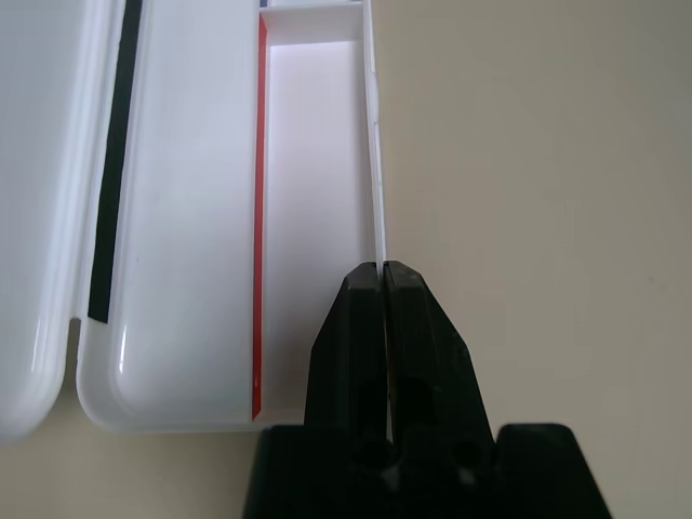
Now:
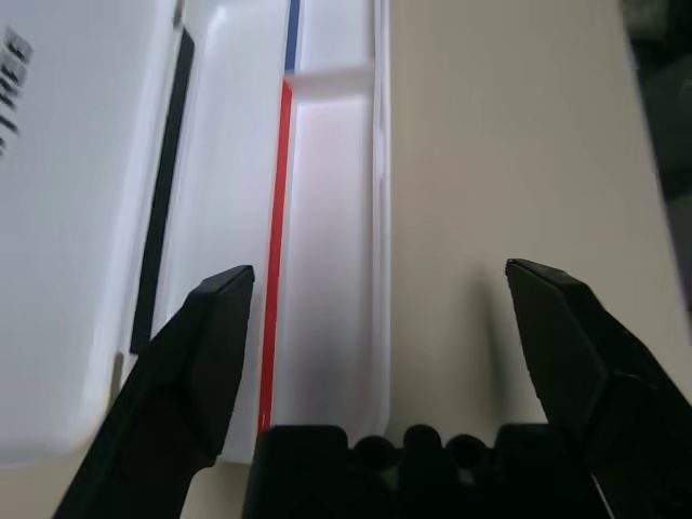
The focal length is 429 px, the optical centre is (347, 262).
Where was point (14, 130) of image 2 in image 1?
out of view
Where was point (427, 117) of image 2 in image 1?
[423, 61]
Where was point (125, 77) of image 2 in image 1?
out of view
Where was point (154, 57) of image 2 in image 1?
out of view
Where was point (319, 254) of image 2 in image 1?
[305, 213]
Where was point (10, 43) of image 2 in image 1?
out of view
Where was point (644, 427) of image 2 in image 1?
on the gripper
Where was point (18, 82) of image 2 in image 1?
out of view
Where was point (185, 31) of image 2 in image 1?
out of view
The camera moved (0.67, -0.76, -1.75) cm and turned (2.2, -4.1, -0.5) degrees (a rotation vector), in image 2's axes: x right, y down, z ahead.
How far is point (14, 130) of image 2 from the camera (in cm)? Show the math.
Same point in image 1: out of view, so can't triangulate
Depth ≈ 12.5 cm
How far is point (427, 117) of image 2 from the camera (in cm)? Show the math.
Same point in image 1: (423, 61)
Lens distortion: small
Corrected for the turn = (423, 61) rotated by (-2.2, 4.1, 0.5) degrees = (455, 79)
Disparity in y = 79 - 117 = -38 px
Pixels from centre = 79 - 262 = -183 px
Depth = (focal length * move down - pixels from centre * move ahead) / disparity = (429 * (-0.76) - (-183) * (-1.75)) / (-38) = (-326.04 - 320.25) / (-38) = -646.29 / (-38) = 17.0 cm
